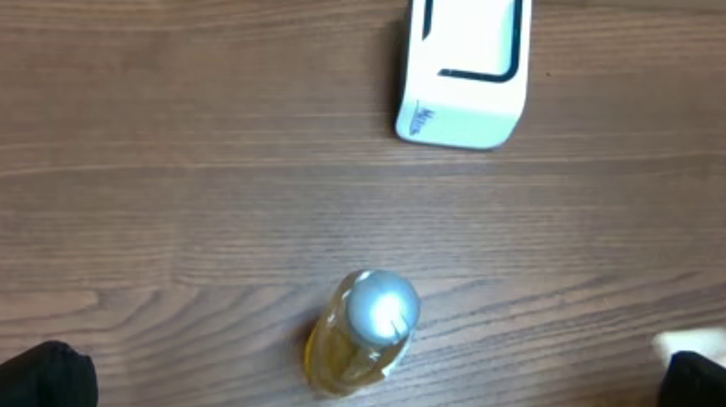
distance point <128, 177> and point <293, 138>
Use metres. 0.123
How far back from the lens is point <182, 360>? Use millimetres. 389
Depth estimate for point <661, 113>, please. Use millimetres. 513
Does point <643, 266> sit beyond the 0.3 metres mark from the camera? yes
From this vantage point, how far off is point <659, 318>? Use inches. 17.5
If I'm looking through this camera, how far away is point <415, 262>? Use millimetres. 434
